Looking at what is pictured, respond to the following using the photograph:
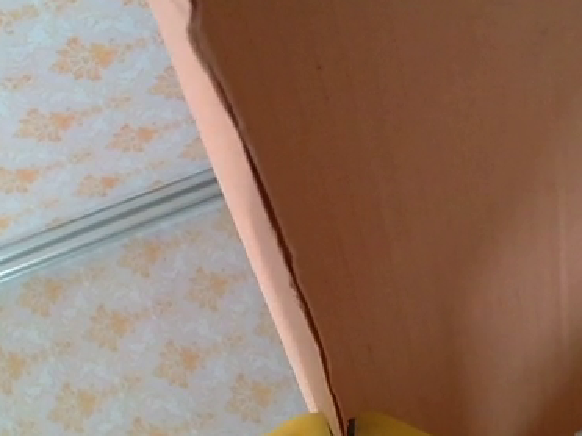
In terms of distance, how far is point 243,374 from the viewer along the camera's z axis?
0.725m

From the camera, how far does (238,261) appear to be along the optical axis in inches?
30.30

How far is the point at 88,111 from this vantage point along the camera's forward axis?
580mm

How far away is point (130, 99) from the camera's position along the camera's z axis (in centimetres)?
58.8

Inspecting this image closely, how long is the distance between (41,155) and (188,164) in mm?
177

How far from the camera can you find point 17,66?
1.622 feet

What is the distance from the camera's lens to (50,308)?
0.757m

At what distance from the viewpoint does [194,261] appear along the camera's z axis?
77.1cm

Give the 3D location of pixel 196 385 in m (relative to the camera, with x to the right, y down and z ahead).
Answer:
(-0.108, 0.194, 0.723)

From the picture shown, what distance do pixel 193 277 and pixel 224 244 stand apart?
0.181 feet

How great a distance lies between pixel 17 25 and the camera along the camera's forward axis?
457mm

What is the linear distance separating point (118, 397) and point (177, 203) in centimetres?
23.6

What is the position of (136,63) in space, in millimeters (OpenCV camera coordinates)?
(-132, -134, 543)

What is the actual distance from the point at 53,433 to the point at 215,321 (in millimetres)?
213

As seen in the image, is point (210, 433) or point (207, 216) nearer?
point (210, 433)
